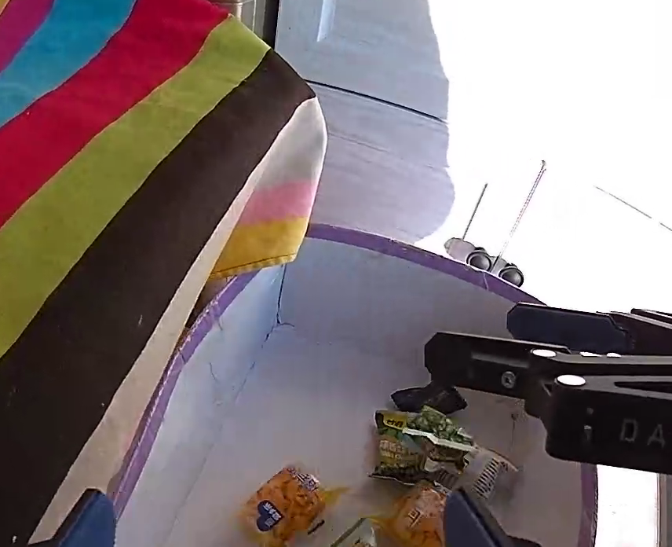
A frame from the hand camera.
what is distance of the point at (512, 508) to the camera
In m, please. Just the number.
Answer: 0.324
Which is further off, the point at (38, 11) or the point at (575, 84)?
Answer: point at (575, 84)
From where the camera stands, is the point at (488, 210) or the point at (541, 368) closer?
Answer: point at (541, 368)
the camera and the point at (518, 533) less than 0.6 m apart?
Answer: Yes.
